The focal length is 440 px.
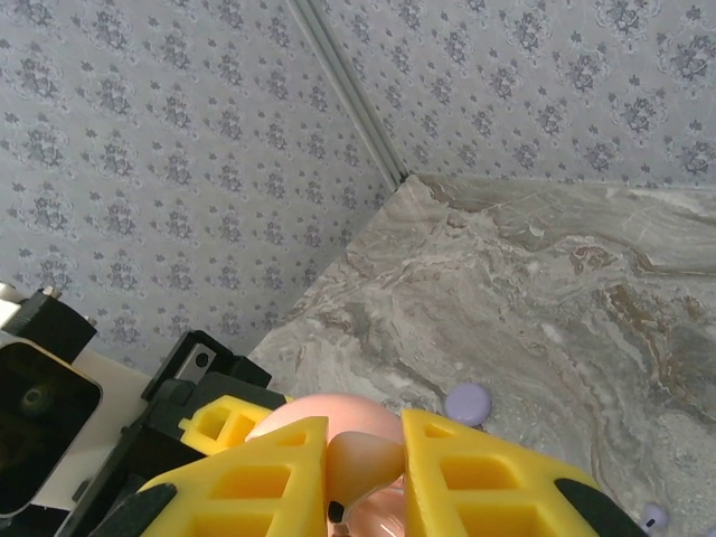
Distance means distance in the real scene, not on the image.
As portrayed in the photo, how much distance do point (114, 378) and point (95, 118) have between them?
58.5cm

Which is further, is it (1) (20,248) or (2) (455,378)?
(1) (20,248)

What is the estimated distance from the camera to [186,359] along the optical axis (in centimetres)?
17.0

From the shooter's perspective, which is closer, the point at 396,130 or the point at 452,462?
the point at 452,462

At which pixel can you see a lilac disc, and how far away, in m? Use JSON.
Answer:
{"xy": [469, 404], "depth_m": 0.472}

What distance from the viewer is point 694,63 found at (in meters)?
0.46

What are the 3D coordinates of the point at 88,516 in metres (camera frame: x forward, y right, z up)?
(0.134, -0.084, -0.077)

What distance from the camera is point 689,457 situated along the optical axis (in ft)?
1.18

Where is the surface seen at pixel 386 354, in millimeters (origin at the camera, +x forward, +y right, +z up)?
(603, 36, -119)

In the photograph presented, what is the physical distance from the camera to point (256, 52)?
2.377ft

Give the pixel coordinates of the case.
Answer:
(336,412)

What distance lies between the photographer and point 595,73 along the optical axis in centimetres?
53.3

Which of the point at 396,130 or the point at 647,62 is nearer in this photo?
the point at 647,62

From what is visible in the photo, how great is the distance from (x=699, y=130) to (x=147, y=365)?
83.8 cm

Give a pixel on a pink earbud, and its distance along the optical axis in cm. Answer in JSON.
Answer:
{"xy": [369, 457], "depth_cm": 8.8}

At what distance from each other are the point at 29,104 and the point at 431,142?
2.043 feet

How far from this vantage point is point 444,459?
7.0cm

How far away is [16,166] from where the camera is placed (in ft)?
1.83

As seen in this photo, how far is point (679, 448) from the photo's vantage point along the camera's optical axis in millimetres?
368

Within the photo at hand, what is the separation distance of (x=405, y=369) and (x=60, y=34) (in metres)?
0.62
